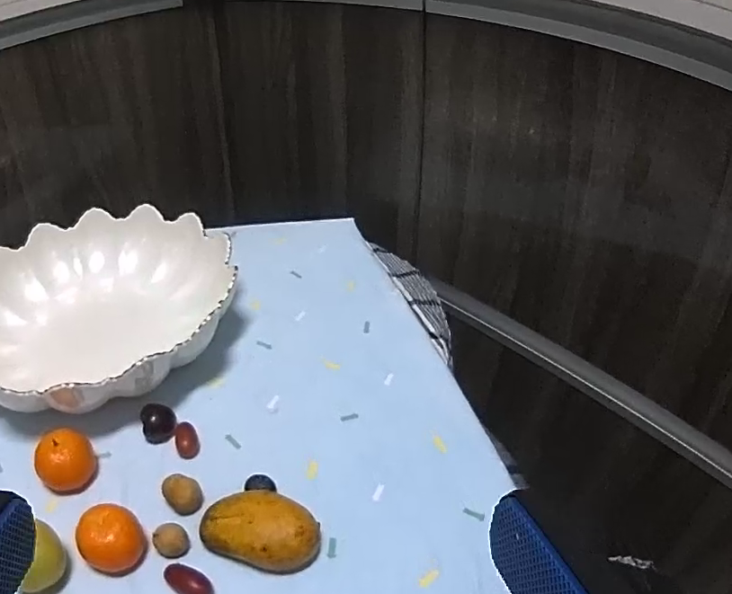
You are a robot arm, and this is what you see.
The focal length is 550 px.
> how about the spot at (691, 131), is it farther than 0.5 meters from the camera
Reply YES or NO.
NO.
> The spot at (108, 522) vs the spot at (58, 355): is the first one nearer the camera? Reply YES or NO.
YES.
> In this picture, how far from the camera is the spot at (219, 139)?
Approximately 0.828 meters.
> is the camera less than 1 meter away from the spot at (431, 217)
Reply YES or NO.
YES.
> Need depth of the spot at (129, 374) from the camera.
Approximately 0.357 meters.
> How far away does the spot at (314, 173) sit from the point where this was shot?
Approximately 0.722 meters.
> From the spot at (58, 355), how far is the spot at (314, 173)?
Approximately 0.409 meters.
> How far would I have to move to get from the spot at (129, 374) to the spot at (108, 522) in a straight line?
Approximately 0.109 meters.
